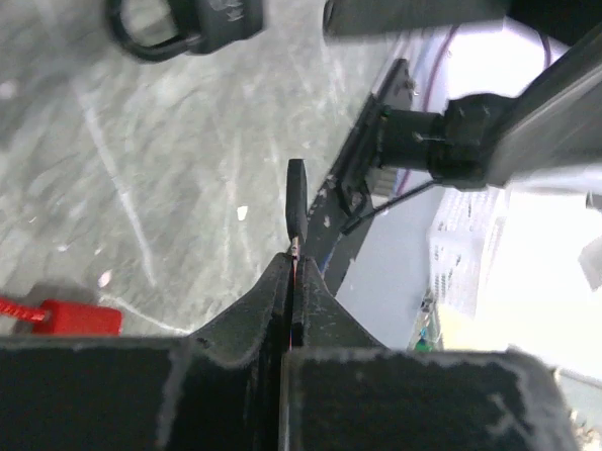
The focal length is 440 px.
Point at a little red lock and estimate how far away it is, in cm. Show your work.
Pixel: (75, 320)
Endpoints: (47, 317), (121, 320)
Size in pixels = √((121 - 47)² + (320 - 317)²) = 74 px
Actual size ≈ 3.1 cm
Depth = focal length × actual size / size in pixels = 440 × 3.1 / 74 = 18.4 cm
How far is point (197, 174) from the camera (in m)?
0.26
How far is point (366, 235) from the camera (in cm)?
51.5
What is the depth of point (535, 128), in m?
0.09
